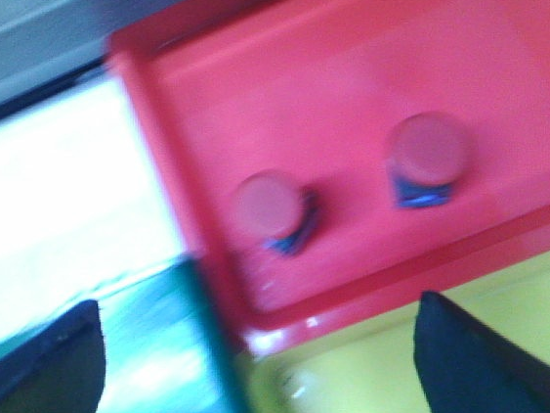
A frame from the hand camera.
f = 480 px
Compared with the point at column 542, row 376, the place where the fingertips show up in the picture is higher.
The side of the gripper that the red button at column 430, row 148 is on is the right.
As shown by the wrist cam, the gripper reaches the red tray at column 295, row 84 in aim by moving up.
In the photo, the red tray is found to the right of the gripper.
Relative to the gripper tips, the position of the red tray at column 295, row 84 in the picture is higher.
